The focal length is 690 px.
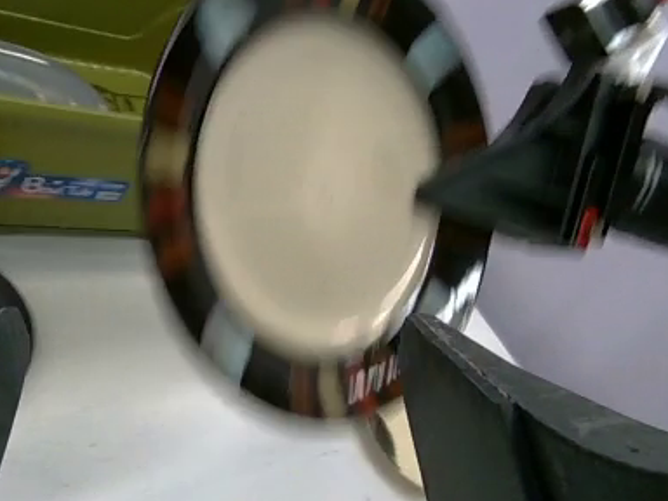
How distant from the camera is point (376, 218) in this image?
0.35 meters

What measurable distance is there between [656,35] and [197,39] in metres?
0.28

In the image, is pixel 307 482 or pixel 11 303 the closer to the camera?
pixel 11 303

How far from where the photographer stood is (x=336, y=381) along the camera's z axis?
12.25 inches

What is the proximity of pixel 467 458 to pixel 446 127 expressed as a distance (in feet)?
0.95

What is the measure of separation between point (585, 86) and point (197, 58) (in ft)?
0.73

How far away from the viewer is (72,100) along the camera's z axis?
0.64 m

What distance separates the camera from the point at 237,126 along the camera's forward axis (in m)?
0.29

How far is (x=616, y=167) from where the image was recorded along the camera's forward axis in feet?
1.26

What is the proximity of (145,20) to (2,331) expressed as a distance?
2.185 feet

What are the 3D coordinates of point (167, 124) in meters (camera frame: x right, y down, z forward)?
(-0.063, -0.048, 0.255)

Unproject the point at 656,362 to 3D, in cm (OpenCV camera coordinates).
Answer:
(36.0, 12.7, 82.5)

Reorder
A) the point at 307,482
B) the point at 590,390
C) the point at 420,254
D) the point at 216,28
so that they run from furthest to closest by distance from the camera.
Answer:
1. the point at 590,390
2. the point at 307,482
3. the point at 420,254
4. the point at 216,28

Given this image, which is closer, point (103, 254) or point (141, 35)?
point (103, 254)

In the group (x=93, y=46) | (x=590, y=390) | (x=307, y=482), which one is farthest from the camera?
(x=590, y=390)

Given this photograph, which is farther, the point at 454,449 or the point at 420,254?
the point at 420,254

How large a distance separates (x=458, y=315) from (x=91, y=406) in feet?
0.96

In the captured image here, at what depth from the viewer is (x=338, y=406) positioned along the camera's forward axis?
1.015ft

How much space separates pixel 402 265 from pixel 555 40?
0.18 meters

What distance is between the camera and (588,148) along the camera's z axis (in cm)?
38.3

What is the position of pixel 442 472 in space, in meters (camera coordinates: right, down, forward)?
(0.018, 0.038, 0.122)

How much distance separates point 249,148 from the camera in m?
0.29

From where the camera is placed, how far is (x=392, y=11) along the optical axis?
0.34 m
